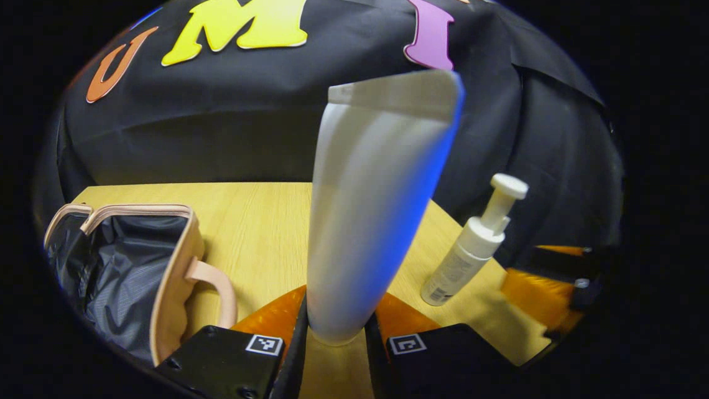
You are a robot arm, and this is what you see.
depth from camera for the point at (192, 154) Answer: 305 mm.
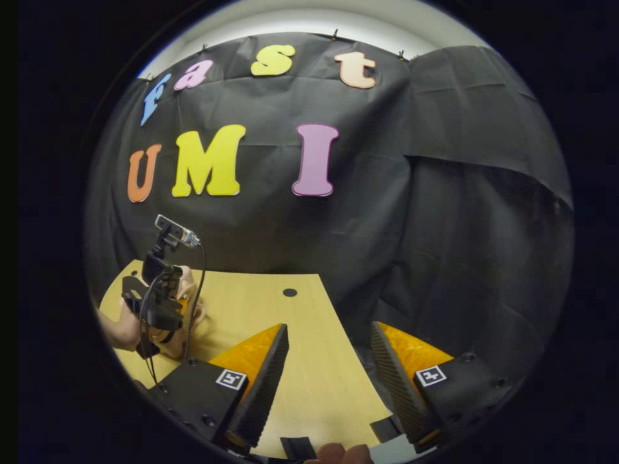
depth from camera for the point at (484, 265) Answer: 534 mm.
